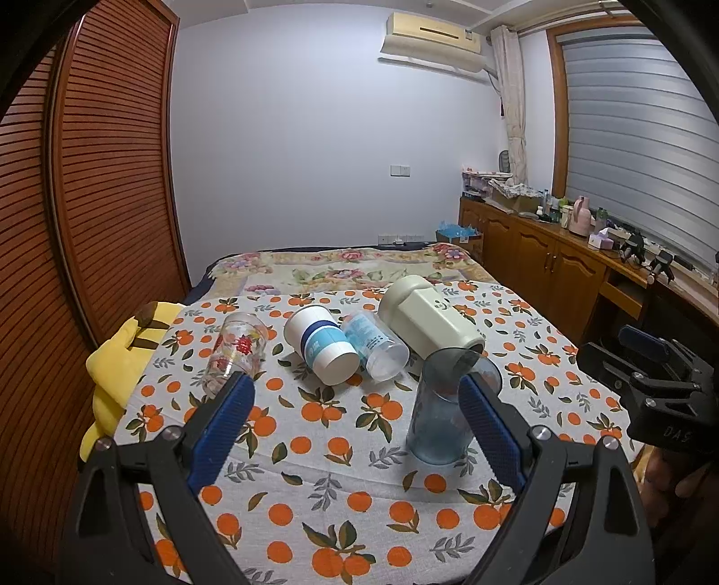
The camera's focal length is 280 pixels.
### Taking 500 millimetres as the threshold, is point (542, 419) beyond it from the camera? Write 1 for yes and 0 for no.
0

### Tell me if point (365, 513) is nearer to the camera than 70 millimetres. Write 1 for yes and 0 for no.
0

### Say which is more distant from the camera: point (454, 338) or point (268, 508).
point (454, 338)

